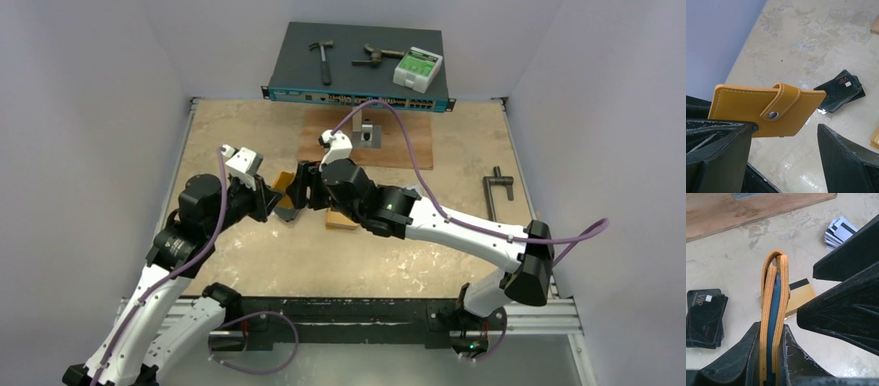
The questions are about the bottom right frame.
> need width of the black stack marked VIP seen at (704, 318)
5.8 cm
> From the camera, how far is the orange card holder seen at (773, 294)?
10.5 cm
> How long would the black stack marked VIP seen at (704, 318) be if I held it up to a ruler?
9.8 cm
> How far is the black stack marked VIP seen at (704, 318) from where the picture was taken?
36.5 cm
